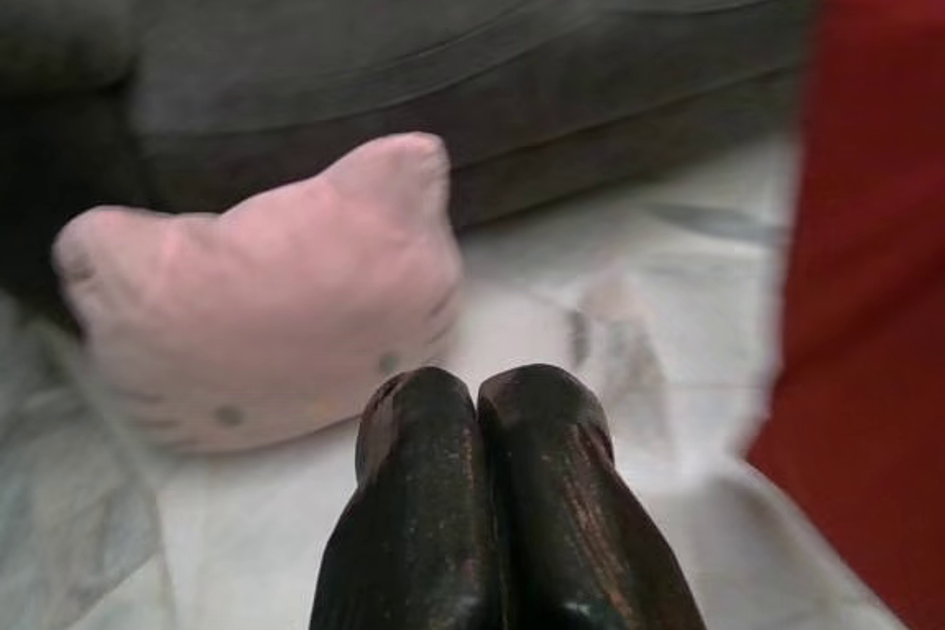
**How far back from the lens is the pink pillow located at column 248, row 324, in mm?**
around 669 millimeters

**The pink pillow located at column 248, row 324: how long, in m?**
around 0.417 meters

